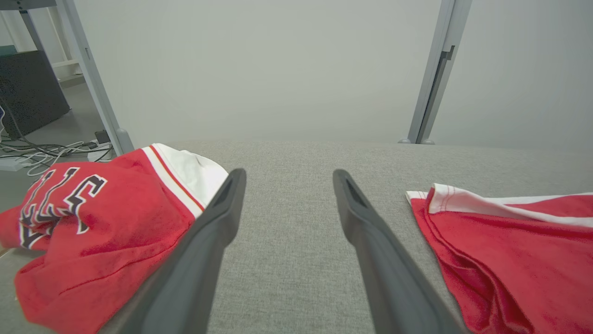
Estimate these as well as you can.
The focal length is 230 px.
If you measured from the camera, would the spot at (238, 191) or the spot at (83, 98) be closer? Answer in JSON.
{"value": "spot at (238, 191)"}
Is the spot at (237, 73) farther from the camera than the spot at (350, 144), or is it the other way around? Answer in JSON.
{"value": "spot at (237, 73)"}
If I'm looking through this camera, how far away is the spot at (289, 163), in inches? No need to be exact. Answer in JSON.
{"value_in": 13}
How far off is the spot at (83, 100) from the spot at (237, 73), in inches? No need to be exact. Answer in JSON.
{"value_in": 82}
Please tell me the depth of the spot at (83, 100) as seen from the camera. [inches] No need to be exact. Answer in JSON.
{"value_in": 74}
